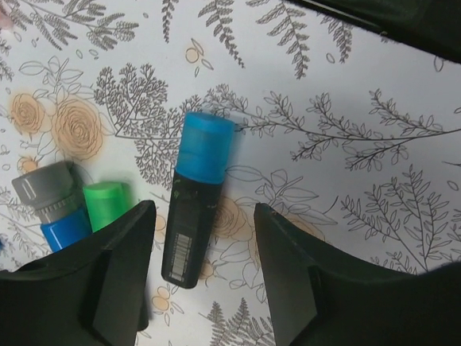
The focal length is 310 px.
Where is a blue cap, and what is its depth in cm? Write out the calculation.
Pixel: (205, 149)
Edge pixels: (198, 182), (211, 115)
Apparent span = √((211 − 198)² + (182 − 115)²) = 68 px
Actual span ≈ 3.4 cm
Depth = focal length × actual span / apparent span = 310 × 3.4 / 68 = 15.5 cm
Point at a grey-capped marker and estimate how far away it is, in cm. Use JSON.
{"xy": [47, 195], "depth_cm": 18.5}
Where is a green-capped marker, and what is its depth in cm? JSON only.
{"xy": [106, 205], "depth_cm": 18.6}
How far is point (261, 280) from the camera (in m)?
0.183
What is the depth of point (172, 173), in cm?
18.4
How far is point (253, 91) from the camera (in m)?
0.156
